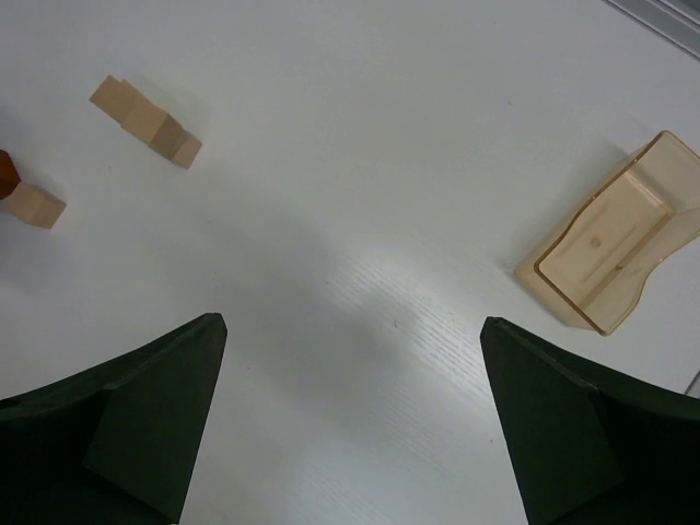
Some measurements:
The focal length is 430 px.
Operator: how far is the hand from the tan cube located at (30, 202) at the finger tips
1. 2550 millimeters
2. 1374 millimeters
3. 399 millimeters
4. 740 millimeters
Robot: 3
